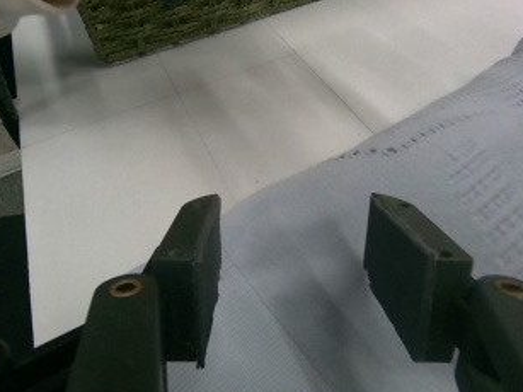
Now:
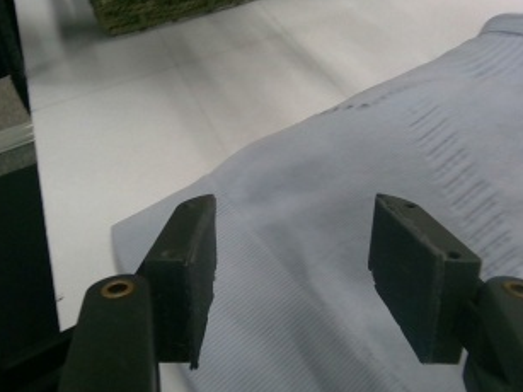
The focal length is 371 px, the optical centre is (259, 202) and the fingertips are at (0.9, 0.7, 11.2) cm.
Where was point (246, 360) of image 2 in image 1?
out of view
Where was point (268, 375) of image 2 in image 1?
out of view
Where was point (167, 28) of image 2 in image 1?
[168, 51]
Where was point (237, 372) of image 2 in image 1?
out of view
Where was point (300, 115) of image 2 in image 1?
[313, 147]
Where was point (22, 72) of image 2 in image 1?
[13, 109]
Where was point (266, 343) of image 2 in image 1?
out of view
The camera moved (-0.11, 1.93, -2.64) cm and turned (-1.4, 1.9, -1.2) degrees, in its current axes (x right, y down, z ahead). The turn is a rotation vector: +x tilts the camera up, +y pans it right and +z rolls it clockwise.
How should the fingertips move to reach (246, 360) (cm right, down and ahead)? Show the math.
Match in image 1: out of view, so can't triangulate
Depth by eye: about 15.0 cm
Right of the camera = (x - centre x) * depth / focal length = (246 - 259) * 15.0 / 371 = -0.5 cm
Down from the camera = (y - centre y) * depth / focal length = (360 - 202) * 15.0 / 371 = 6.4 cm
Offset = (right, down, depth) - fingertips = (-0.5, 6.4, 15.0) - (0.9, 0.7, 11.2) = (-1.4, 5.7, 3.8) cm
Is that point where the fingertips would close? no
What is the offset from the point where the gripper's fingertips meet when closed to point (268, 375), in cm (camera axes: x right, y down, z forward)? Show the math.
Match in image 1: out of view, so can't triangulate
Depth by eye: about 14.6 cm
Right of the camera = (x - centre x) * depth / focal length = (268 - 259) * 14.6 / 371 = 0.4 cm
Down from the camera = (y - centre y) * depth / focal length = (375 - 202) * 14.6 / 371 = 6.8 cm
Offset = (right, down, depth) - fingertips = (0.4, 6.8, 14.6) - (0.9, 0.7, 11.2) = (-0.5, 6.1, 3.4) cm
Is that point where the fingertips would close? no
